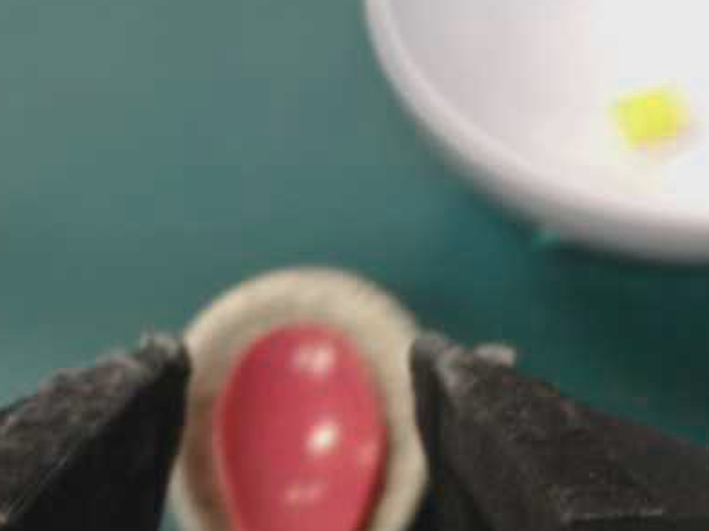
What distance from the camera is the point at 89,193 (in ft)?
1.142

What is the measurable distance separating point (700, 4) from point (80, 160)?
19.0 centimetres

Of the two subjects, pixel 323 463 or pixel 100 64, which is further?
pixel 100 64

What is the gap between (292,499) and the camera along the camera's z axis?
0.265m

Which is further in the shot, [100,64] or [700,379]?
[100,64]

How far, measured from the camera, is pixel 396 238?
1.098 ft

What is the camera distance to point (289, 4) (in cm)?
39.7

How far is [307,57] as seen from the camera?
0.381m

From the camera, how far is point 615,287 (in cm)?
32.2

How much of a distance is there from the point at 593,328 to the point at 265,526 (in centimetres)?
10.7

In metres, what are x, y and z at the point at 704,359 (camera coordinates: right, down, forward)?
(0.090, 0.024, 0.307)

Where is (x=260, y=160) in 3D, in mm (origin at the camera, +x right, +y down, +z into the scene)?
(-28, -31, 354)

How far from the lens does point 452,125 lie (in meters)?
0.260

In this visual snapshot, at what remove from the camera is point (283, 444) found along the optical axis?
275mm

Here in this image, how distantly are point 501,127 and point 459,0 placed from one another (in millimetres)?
37

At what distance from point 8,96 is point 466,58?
0.148 m

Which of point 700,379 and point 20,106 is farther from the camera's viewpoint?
point 20,106

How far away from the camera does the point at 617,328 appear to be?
31.3 cm

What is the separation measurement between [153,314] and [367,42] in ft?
0.402

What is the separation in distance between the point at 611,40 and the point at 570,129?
0.033 meters

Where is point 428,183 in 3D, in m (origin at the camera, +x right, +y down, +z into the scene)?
(0.022, -0.024, 0.347)
